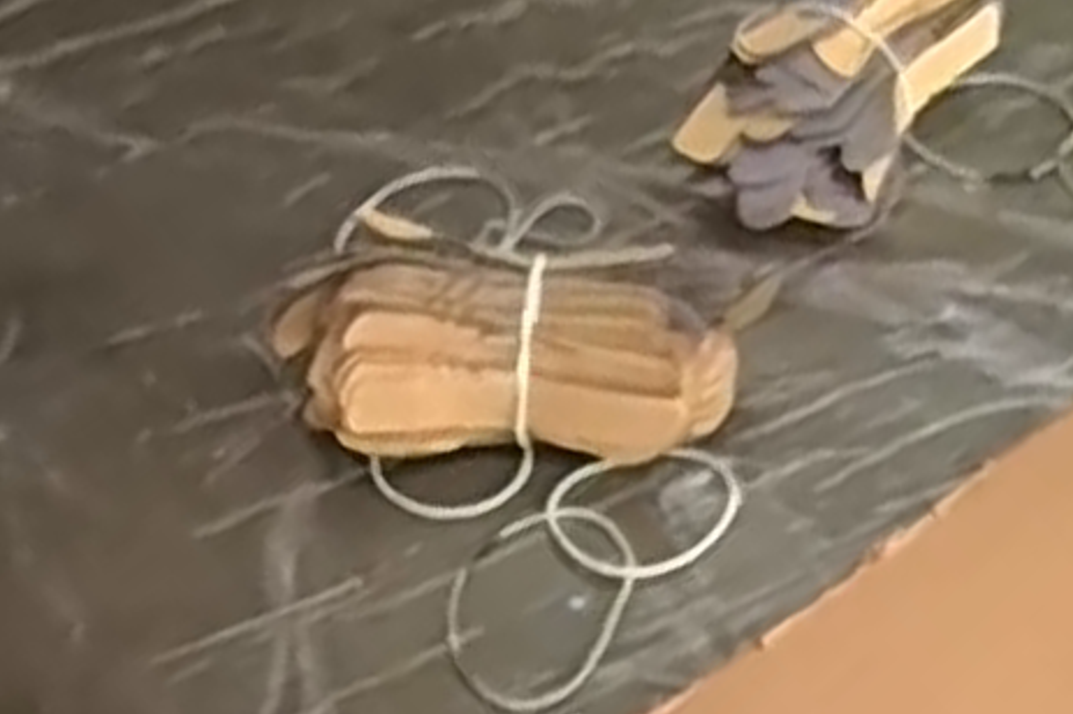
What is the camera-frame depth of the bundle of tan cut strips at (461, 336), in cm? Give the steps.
Edges: (275, 350), (737, 356)
Actual size across the view ≈ 12.6 cm
Size in pixels = √((737 − 275)² + (356 − 350)²) = 462 px
Focal length ≈ 1780 px
Depth = focal length × actual size / size in pixels = 1780 × 12.6 / 462 = 48.5 cm
